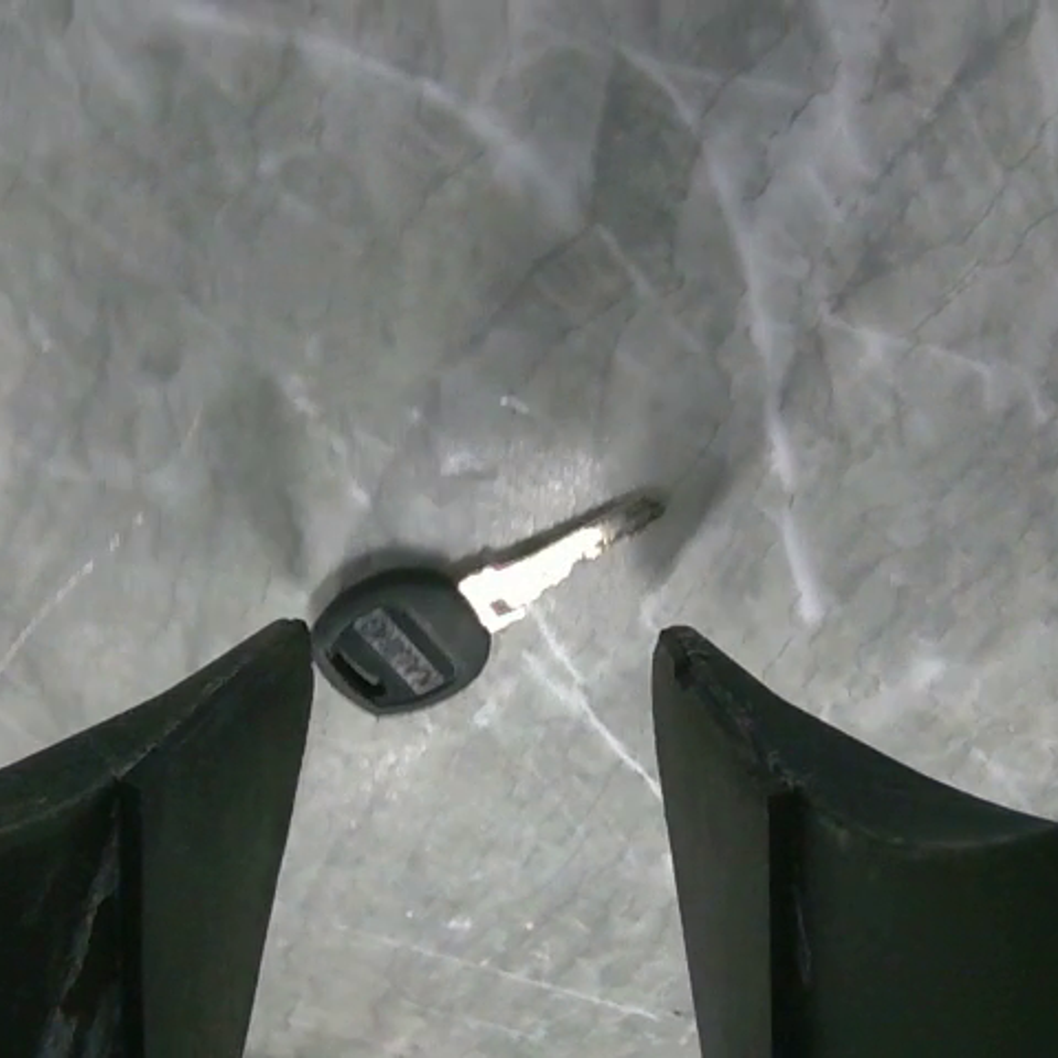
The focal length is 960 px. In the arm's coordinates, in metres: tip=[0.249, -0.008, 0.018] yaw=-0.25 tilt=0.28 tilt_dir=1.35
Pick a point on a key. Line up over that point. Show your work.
Key: pixel (408, 627)
Going straight down, the gripper lands at: (486, 592)
Error right in the image ≈ -0.012 m
Error up in the image ≈ -0.004 m
Image right, in the arm's axes = (cos(yaw), sin(yaw)) = (cos(-0.25), sin(-0.25)) = (0.969, -0.247)
Image up, in the arm's axes = (-sin(yaw), cos(yaw)) = (0.247, 0.969)
Move = error right × image right + error up × image up = -0.012 × (0.969, -0.247) + (-0.004) × (0.247, 0.969) = (-0.013, -0.001) m
New position = tip + move = (0.249, -0.008) + (-0.013, -0.001) = (0.236, -0.009) m
Distance to move = √((-0.013)² + (-0.001)²) = 0.013 m
Lined up to begin with (within 0.02 m)? 0.013 < 0.02, so yes
